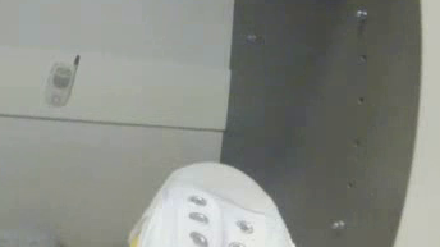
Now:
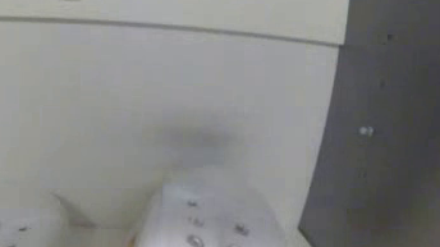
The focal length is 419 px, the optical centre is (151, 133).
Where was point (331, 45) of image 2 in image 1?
[218, 130]
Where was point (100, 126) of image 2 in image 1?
[74, 185]
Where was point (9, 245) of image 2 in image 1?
out of view
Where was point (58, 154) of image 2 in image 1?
[47, 204]
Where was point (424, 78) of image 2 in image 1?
[268, 144]
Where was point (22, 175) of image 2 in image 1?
[22, 219]
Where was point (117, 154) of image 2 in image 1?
[85, 203]
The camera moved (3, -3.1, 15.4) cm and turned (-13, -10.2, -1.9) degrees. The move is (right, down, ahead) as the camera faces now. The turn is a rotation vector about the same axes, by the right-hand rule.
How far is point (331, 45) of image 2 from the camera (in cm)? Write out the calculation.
Same point in image 1: (218, 130)
Lens distortion: too large to triangulate
Estimated depth ~ 25.7 cm
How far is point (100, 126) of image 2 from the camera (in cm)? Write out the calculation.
Same point in image 1: (74, 185)
Lens distortion: too large to triangulate
Estimated depth ~ 26.5 cm
